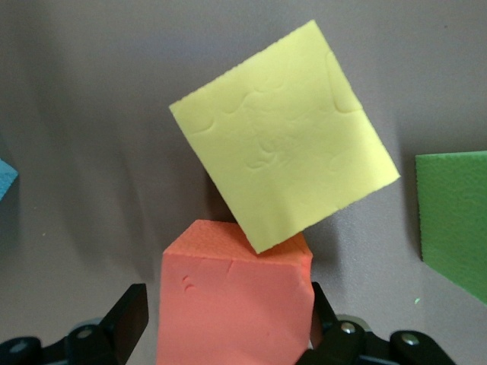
Between the light blue block at pixel (x=9, y=174) and the yellow block at pixel (x=279, y=131), the greater distance from the camera belongs to the light blue block.
To grasp the yellow block at pixel (x=279, y=131), the gripper must open about 2.2 inches.
The depth of the orange block at pixel (x=237, y=304) is 4.2 inches.
